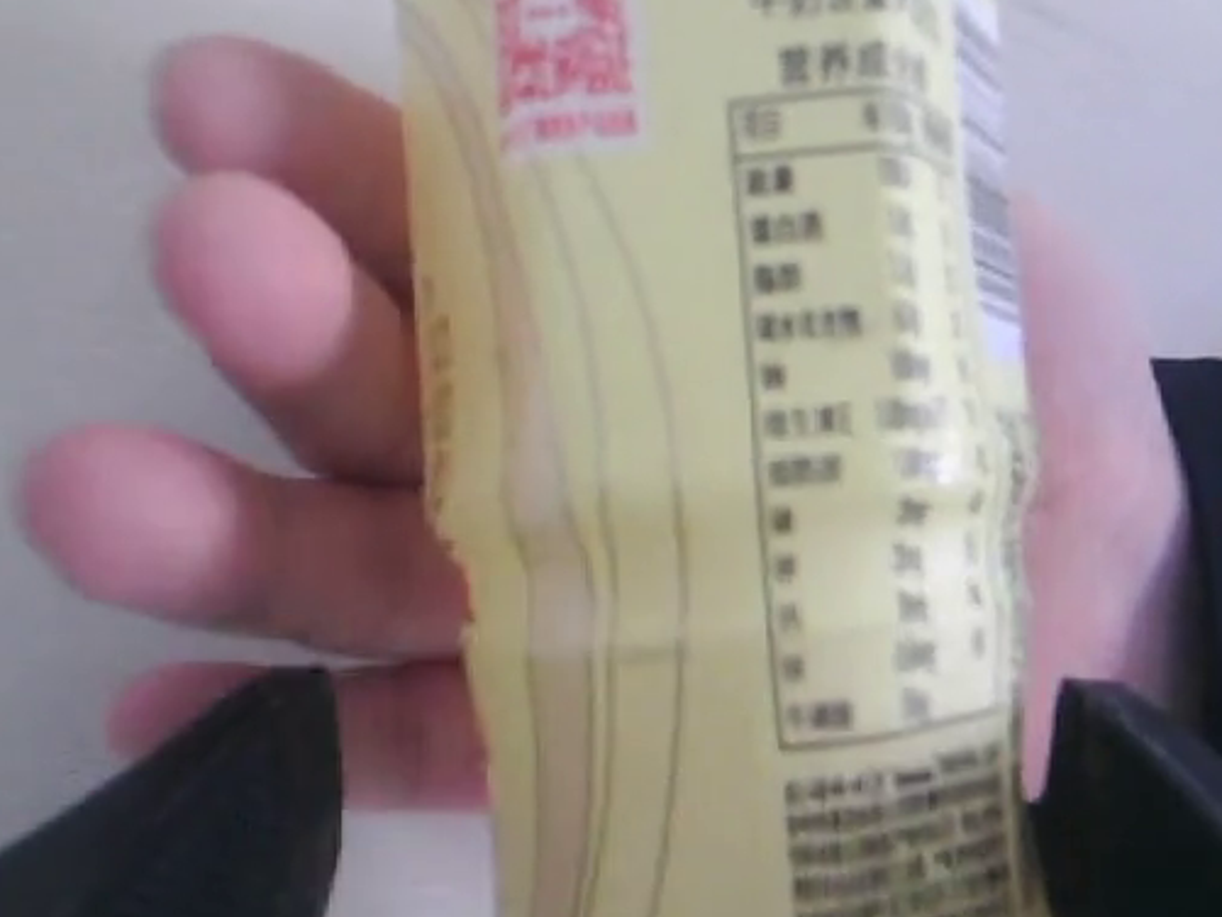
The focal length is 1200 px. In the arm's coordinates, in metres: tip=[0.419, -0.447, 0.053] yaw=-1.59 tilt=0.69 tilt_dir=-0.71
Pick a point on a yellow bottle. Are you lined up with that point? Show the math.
Yellow bottle: pixel (725, 525)
Where the gripper would land if it went straight down: (712, 763)
Offset right in the image ≈ -0.014 m
Offset up in the image ≈ 0.021 m
Image right, in the arm's axes = (cos(yaw), sin(yaw)) = (cos(-1.59), sin(-1.59)) = (-0.019, -1.000)
Image up, in the arm's axes = (-sin(yaw), cos(yaw)) = (1.000, -0.019)
Move = offset right * image right + offset up * image up = -0.014 * (-0.019, -1.000) + 0.021 * (1.000, -0.019) = (0.021, 0.014) m
New position = tip + move = (0.419, -0.447) + (0.021, 0.014) = (0.440, -0.433) m
Distance to move = sqrt(0.021^2 + 0.014^2) = 0.025 m
Lined up (within 0.02 m)? 0.025 >= 0.02, so no
